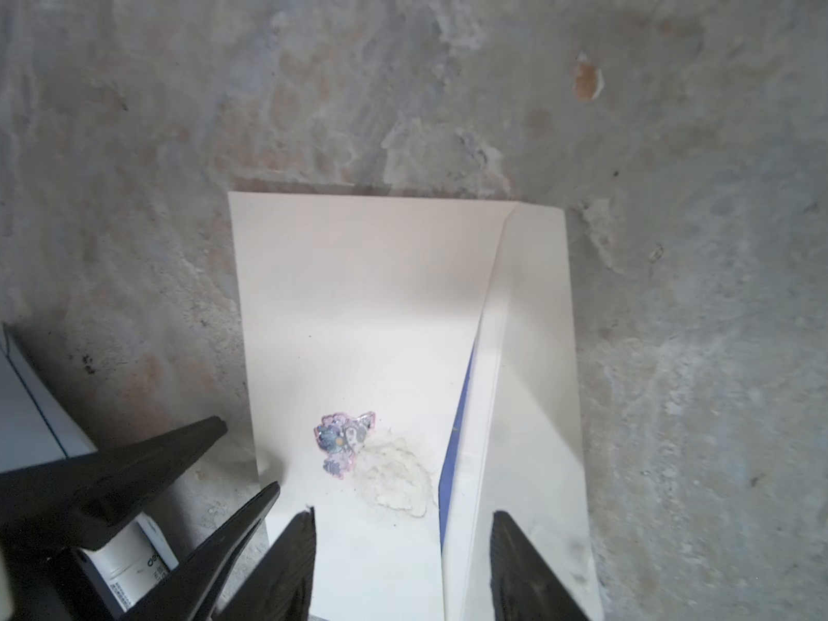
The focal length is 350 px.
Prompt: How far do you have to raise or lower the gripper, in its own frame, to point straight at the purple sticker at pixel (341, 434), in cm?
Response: Move the gripper 2.4 cm down.

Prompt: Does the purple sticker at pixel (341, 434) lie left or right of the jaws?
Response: Hmm, left.

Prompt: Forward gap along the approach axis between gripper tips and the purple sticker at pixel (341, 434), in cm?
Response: It's 6.4 cm.

